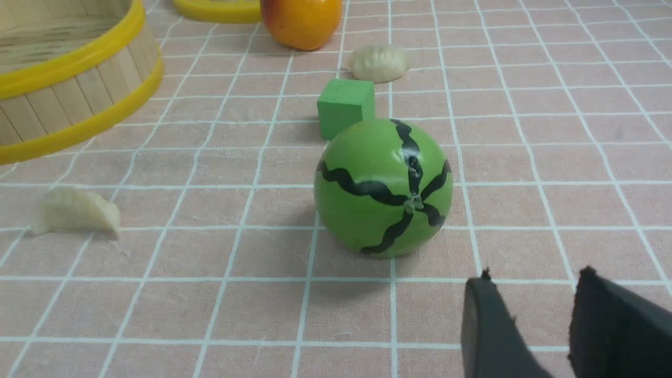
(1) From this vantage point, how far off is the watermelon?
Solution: Looks like 0.227 m.
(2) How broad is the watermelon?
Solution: I'd estimate 0.072 m.
